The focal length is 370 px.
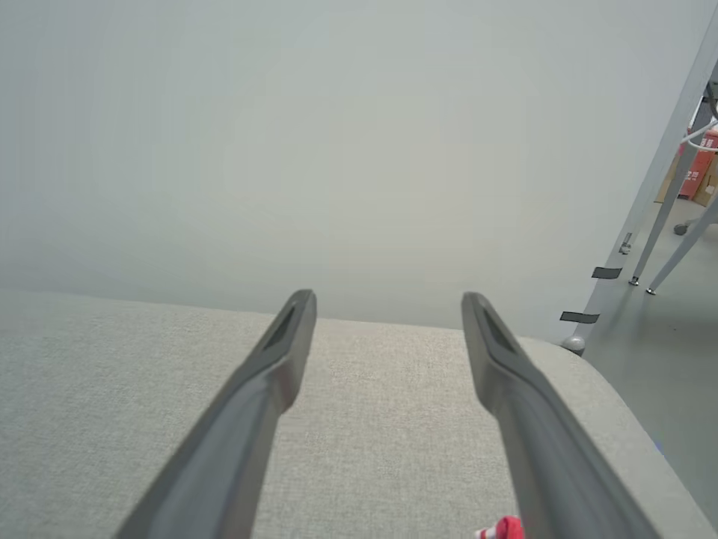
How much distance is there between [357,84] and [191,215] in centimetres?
33.9

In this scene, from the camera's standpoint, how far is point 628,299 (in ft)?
4.69

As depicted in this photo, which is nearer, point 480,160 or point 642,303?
point 480,160

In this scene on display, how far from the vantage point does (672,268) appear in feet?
4.97

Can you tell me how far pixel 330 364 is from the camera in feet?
1.23

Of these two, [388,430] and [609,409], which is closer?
[388,430]

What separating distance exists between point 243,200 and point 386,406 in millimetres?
405

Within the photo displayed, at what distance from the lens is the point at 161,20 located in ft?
1.56

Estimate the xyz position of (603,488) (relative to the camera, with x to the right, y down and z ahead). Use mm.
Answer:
(38, 35, 55)

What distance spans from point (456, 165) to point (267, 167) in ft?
0.92

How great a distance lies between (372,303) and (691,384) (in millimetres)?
1077

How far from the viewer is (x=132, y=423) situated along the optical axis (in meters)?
0.29

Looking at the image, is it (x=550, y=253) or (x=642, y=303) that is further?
(x=642, y=303)

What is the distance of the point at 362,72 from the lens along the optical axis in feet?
1.57

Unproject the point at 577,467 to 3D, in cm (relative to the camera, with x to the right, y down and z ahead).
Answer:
(3.6, 3.3, 5.9)

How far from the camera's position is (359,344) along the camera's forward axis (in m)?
0.41

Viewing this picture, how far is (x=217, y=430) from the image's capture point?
2.67 inches
